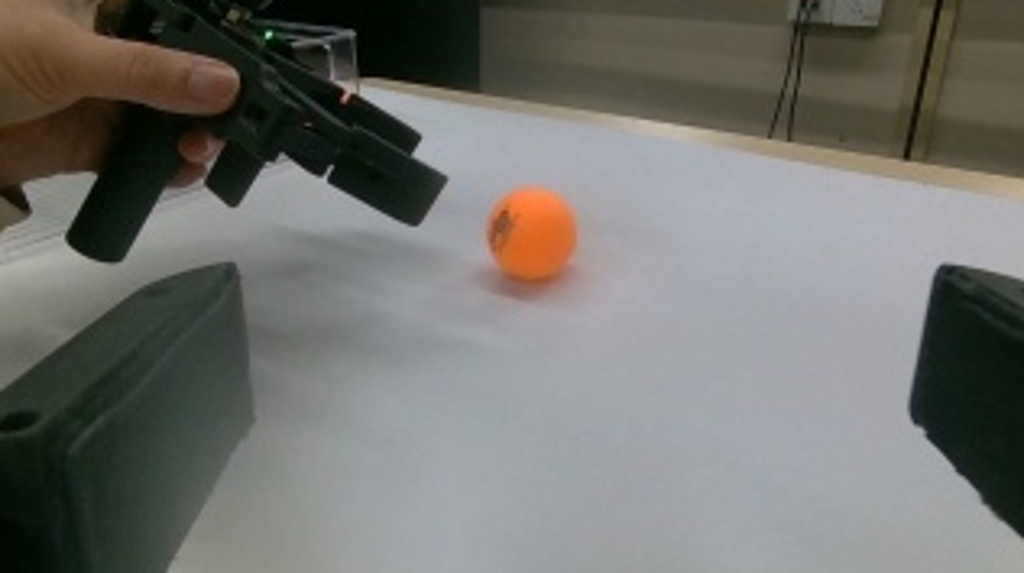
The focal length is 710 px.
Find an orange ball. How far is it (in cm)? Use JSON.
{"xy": [533, 221], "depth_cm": 29.6}
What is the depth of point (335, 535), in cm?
19.2
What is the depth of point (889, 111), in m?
1.429
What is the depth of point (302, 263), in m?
0.341
